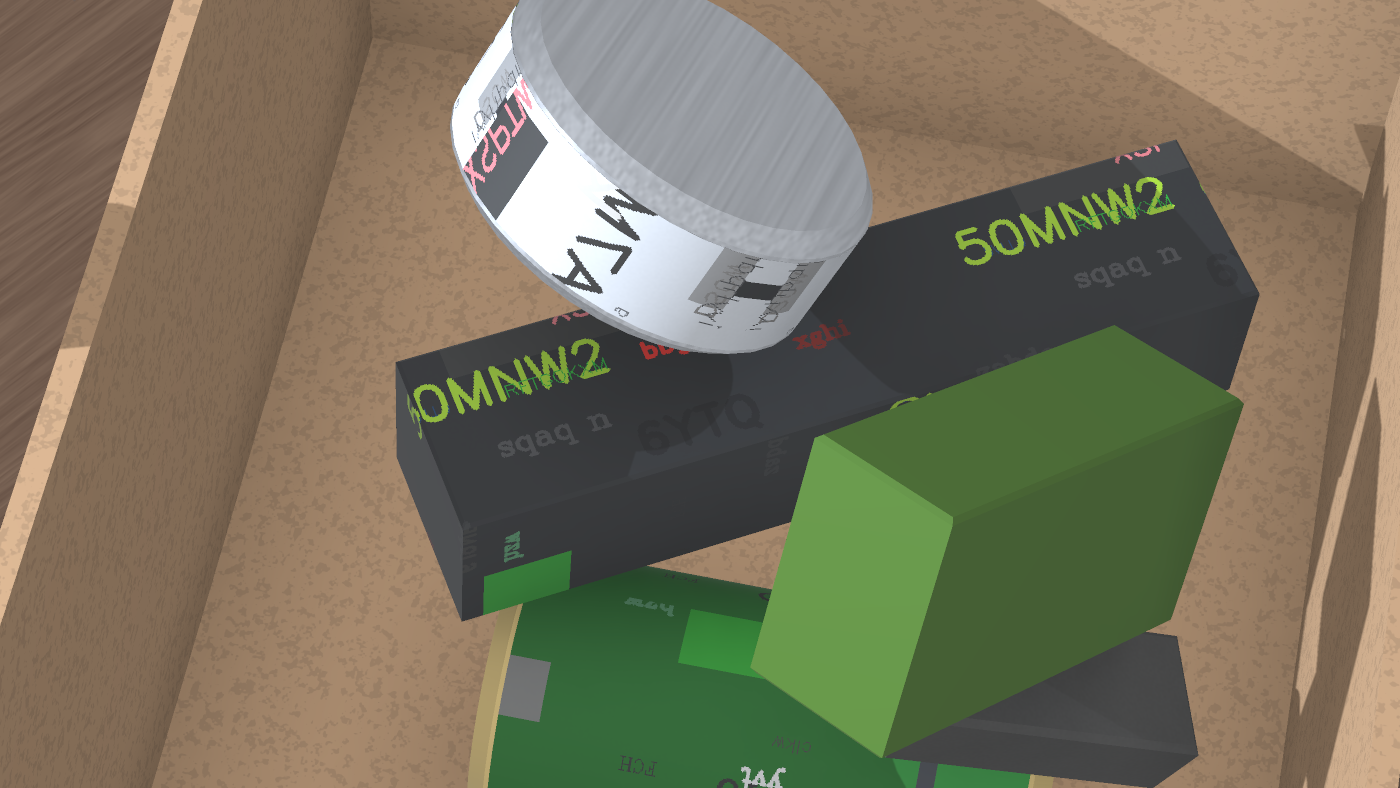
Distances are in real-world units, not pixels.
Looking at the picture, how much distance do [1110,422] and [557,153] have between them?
0.120 meters

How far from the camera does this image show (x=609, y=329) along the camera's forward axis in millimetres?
831

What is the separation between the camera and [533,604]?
0.840 m

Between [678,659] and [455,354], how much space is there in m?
0.080

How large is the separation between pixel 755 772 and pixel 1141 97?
215 millimetres

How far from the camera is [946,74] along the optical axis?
95.7 centimetres

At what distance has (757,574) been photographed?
36.15 inches

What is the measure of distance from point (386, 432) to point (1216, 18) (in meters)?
0.217

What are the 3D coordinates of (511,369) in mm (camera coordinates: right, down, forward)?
(-39, -5, 824)

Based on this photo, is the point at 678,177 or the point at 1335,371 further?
the point at 1335,371

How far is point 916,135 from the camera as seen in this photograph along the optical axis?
0.981 m

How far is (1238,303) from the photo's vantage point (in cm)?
84.6

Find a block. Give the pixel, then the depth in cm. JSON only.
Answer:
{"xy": [992, 536], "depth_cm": 73.6}

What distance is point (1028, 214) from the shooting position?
2.798ft

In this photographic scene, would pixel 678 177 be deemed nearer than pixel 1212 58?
Yes

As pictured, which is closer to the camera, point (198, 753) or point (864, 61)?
point (198, 753)

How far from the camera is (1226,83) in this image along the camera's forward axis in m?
0.938

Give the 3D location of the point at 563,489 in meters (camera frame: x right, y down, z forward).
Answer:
(-0.028, 0.020, 0.809)
